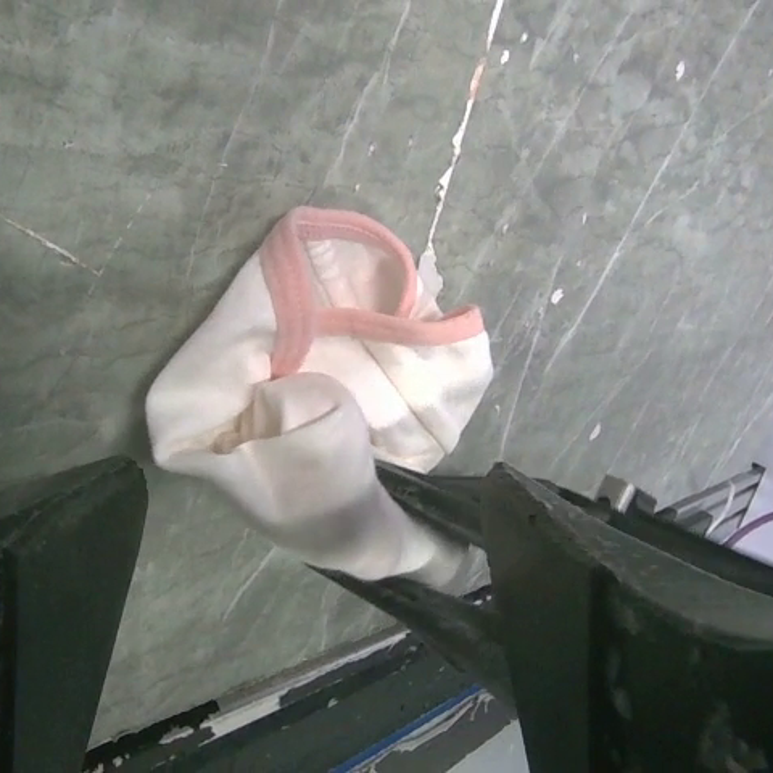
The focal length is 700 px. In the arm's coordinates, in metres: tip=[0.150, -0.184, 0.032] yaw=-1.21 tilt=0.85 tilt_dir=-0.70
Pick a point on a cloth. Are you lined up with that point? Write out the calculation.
Cloth: pixel (324, 379)
Spot straight below the gripper: (296, 465)
Error right in the picture ~ 0.014 m
Error up in the picture ~ 0.014 m
Picture right, in the arm's axes = (cos(yaw), sin(yaw)) = (cos(-1.21), sin(-1.21)) = (0.353, -0.936)
Picture up, in the arm's axes = (-sin(yaw), cos(yaw)) = (0.936, 0.353)
Move = error right * picture right + error up * picture up = 0.014 * (0.353, -0.936) + 0.014 * (0.936, 0.353) = (0.018, -0.008) m
Target = tip + move = (0.150, -0.184) + (0.018, -0.008) = (0.168, -0.192) m
Distance to move = sqrt(0.018**2 + (-0.008)**2) = 0.01970 m
Lined up (within 0.02 m)? 0.01970 < 0.02, so yes
